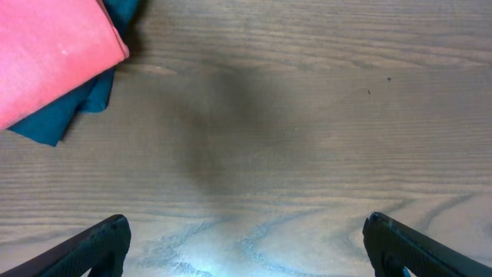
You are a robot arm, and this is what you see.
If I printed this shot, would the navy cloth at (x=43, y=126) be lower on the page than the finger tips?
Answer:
No.
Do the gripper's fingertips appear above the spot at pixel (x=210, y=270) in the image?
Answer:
Yes.
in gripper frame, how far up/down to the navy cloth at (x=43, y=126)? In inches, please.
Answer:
Down: 1.1 inches.
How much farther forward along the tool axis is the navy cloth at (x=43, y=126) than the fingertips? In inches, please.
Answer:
About 6.3 inches.
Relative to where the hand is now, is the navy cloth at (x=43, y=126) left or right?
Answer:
Left.
